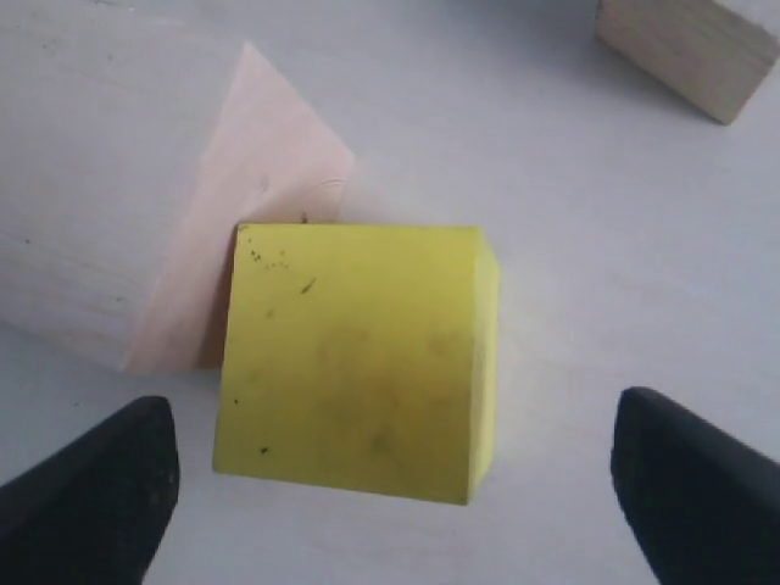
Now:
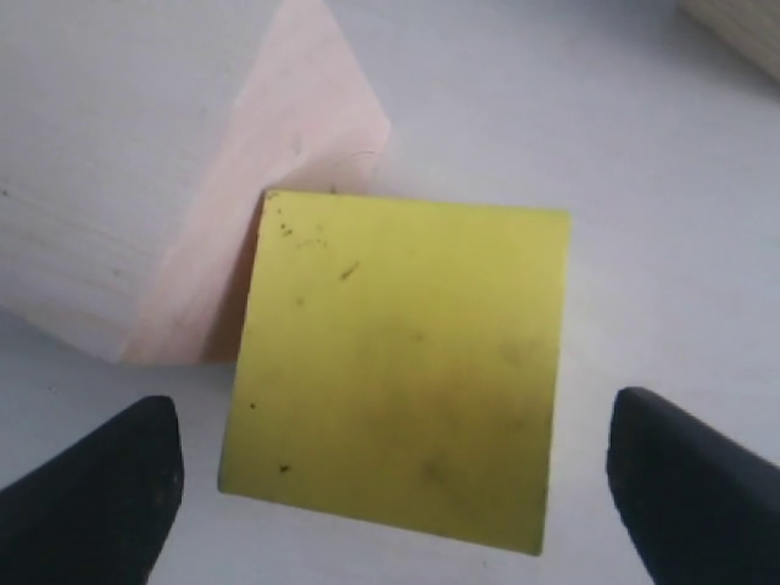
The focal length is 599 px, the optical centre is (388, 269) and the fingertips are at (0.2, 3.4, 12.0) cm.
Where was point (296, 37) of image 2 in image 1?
[252, 98]
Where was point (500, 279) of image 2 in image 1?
[426, 285]
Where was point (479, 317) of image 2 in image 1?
[411, 317]
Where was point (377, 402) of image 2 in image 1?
[333, 391]
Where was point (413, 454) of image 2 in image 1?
[363, 431]
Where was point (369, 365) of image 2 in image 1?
[326, 361]
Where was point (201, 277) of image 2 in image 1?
[189, 298]
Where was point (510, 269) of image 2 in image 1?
[433, 277]
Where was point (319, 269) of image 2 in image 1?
[284, 287]
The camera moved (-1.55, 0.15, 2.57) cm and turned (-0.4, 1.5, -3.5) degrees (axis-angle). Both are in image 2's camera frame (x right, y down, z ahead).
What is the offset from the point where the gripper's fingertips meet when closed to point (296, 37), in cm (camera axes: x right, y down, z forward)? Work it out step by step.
In image 1: (252, 98)
Lens distortion: small
With the camera's turn undone = (252, 98) rotated by (0.4, -1.5, 3.5) degrees = (246, 84)
Shift in x = 246 − 296 = -50 px
Pixels from centre = 246 − 388 = -142 px
Depth = (focal length × move right − pixels from centre × move ahead) / shift = (599 × (-1.55) − (-142) × 2.57) / (-50) = (-928.45 − (-364.94)) / (-50) = -563.51 / (-50) = 11.3 cm
Right of the camera = (x − centre x) × depth / focal length = (296 − 388) × 11.3 / 599 = -1.7 cm
Down from the camera = (y − centre y) × depth / focal length = (37 − 269) × 11.3 / 599 = -4.4 cm
Offset = (right, down, depth) − fingertips = (-1.7, -4.4, 11.3) − (0.2, 3.4, 12.0) = (-1.9, -7.8, -0.7) cm
Would closing now pinch that exact spot? no
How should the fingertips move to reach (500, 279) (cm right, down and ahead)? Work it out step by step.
In image 1: (426, 285)
Lens distortion: small
With the camera's turn undone = (426, 285) rotated by (0.4, -1.5, 3.5) degrees = (409, 283)
Shift in x = 409 − 500 = -91 px
Pixels from centre = 409 − 388 = 21 px
Depth = (focal length × move right − pixels from centre × move ahead) / shift = (599 × (-1.55) − 21 × 2.57) / (-91) = (-928.45 − 53.97) / (-91) = -982.42 / (-91) = 10.8 cm
Right of the camera = (x − centre x) × depth / focal length = (500 − 388) × 10.8 / 599 = 2.0 cm
Down from the camera = (y − centre y) × depth / focal length = (279 − 269) × 10.8 / 599 = 0.2 cm
Offset = (right, down, depth) − fingertips = (2.0, 0.2, 10.8) − (0.2, 3.4, 12.0) = (1.8, -3.2, -1.2) cm
Would closing now pinch that exact spot? no
